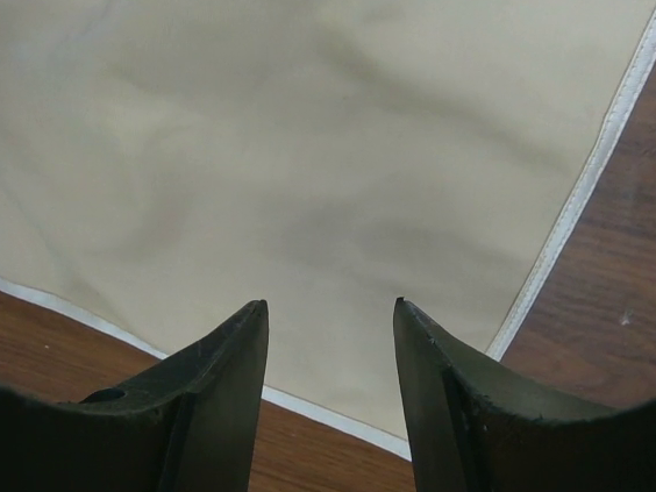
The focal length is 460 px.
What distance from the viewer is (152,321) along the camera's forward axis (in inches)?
9.32

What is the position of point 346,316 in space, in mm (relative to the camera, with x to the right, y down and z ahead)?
(8, 33, 213)

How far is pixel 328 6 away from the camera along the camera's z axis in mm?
171

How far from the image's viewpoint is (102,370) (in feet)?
0.837

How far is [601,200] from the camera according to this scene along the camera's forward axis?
174mm

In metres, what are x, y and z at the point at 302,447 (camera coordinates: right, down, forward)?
(-0.014, 0.109, 0.246)

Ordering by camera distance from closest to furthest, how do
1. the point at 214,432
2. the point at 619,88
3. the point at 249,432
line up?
the point at 214,432
the point at 249,432
the point at 619,88

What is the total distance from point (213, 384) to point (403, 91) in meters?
0.135

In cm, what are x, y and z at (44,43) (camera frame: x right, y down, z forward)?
(-12.2, -8.7, 19.8)

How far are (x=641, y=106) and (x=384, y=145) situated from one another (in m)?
0.093

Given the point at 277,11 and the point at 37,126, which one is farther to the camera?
the point at 37,126

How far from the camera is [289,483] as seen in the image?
257 mm

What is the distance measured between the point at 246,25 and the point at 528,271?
0.151 metres

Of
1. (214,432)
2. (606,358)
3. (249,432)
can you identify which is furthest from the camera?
(606,358)

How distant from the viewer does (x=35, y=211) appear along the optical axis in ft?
0.748

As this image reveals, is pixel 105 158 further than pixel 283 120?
Yes

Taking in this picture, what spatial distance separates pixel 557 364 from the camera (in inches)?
7.90

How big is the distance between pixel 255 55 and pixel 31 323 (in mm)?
195

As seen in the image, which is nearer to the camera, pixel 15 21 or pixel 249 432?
pixel 249 432

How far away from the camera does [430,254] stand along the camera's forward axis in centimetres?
19.5

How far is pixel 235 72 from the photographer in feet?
0.611

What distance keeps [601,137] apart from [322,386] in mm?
165
